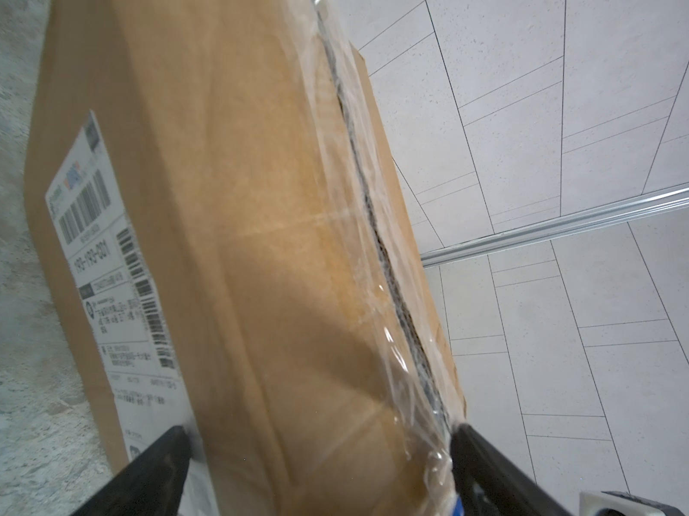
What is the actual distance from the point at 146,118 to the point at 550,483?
80.3 centimetres

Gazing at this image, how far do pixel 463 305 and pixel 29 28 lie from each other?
0.830 metres

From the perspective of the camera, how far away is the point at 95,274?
104mm

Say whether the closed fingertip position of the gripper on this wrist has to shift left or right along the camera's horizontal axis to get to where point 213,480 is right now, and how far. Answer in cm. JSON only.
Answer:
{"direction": "left", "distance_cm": 2.9}

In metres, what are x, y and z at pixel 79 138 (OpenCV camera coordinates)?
(-0.085, -0.036, 0.087)

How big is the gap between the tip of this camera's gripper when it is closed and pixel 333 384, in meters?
0.026

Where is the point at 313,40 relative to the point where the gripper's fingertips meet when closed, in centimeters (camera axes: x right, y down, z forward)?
(-0.1, -12.1, 0.5)

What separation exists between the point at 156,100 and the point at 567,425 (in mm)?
795

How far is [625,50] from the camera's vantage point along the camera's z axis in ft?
1.398

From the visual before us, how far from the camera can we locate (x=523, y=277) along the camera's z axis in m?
0.735

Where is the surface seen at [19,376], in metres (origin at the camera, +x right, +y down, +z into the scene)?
(-0.163, 0.055, 0.127)

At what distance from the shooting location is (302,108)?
3.38 inches

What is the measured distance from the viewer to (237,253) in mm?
70

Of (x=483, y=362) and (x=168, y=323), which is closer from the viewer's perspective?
(x=168, y=323)

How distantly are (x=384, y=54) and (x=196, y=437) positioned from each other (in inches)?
18.40

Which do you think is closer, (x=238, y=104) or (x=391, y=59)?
(x=238, y=104)

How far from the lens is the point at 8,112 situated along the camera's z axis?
0.491ft

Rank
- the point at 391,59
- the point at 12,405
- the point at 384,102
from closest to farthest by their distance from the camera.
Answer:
the point at 12,405 → the point at 391,59 → the point at 384,102

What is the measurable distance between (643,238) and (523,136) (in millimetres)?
367

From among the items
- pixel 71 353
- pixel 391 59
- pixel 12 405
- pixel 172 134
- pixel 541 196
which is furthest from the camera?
pixel 541 196

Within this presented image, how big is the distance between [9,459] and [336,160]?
196mm

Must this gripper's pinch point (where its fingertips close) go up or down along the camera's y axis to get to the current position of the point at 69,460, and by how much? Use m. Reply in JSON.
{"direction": "down", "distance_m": 0.044}

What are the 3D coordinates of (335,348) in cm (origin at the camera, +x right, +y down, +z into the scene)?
(-0.3, 2.4, 8.0)

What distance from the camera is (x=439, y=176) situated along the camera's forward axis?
2.012 ft

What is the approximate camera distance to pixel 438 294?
0.822 metres

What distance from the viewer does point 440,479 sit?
0.090m

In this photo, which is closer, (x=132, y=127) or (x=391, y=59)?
(x=132, y=127)
